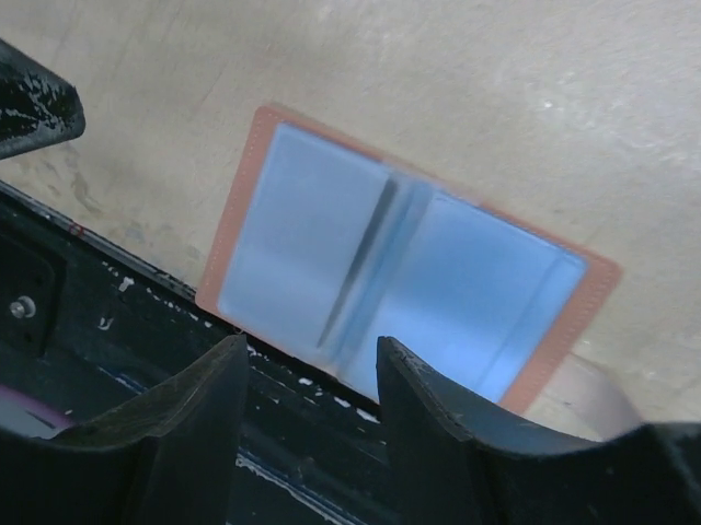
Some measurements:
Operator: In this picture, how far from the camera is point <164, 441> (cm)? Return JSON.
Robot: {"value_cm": 6.5}
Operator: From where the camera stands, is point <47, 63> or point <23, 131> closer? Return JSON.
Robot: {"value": "point <23, 131>"}
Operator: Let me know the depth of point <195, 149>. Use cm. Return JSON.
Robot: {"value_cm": 22.1}
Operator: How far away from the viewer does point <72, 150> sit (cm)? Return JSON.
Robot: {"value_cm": 23.9}
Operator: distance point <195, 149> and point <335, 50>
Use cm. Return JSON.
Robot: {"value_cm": 8.0}
